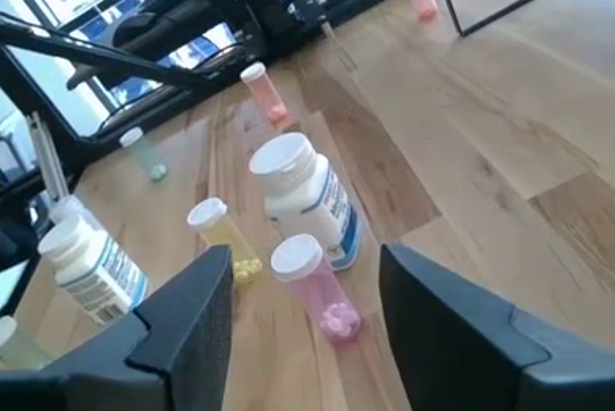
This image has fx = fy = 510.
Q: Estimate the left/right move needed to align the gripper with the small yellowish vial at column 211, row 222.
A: Left: 4.6 centimeters.
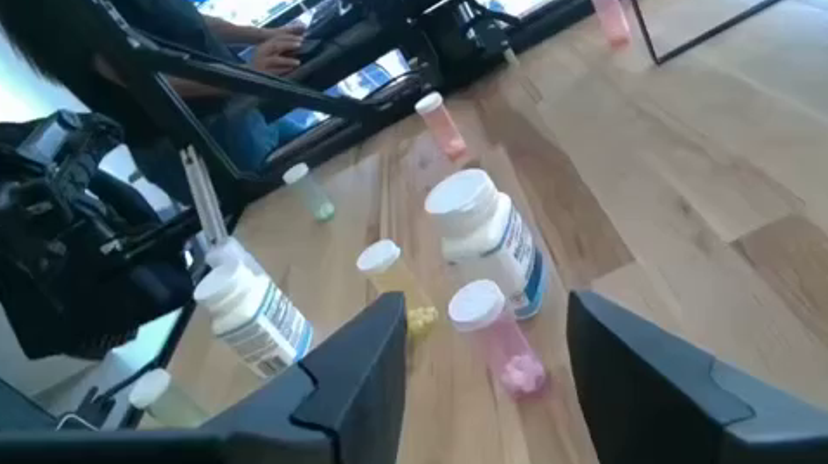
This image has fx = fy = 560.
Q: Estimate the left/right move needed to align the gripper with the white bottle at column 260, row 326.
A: Left: 13.2 centimeters.
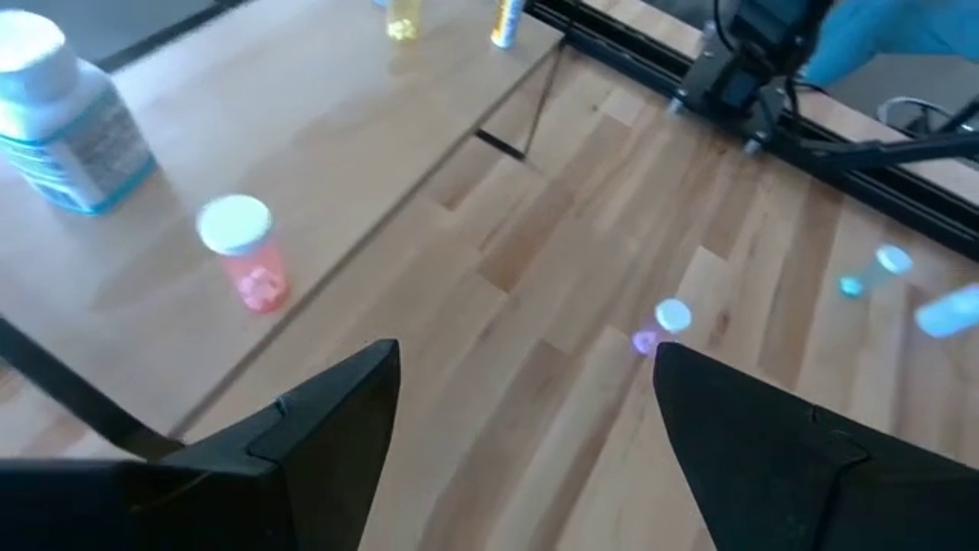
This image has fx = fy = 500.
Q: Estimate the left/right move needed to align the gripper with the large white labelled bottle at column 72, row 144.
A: Left: 20.1 centimeters.
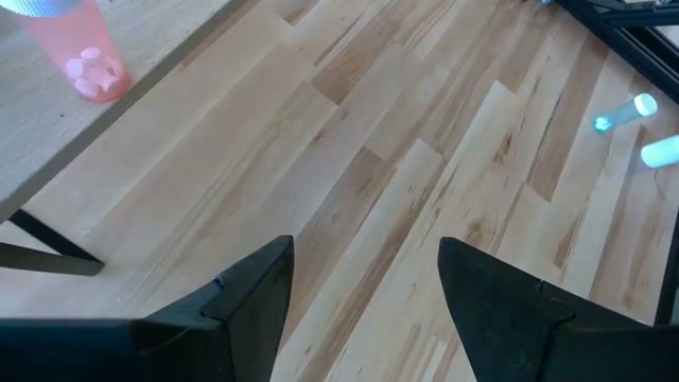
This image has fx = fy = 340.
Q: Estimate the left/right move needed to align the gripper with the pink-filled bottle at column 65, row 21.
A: Left: 10.0 centimeters.
